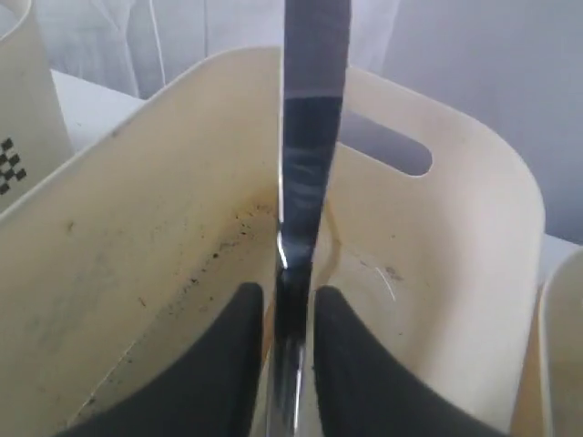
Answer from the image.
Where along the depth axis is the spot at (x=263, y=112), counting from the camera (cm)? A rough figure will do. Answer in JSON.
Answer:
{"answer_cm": 28}
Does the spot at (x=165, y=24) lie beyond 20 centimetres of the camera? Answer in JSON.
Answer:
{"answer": true}
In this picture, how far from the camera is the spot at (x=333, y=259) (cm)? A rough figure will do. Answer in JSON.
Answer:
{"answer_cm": 34}
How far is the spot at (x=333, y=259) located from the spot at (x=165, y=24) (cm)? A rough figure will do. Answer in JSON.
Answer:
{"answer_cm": 26}
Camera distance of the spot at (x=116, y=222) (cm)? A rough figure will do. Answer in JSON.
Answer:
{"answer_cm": 22}
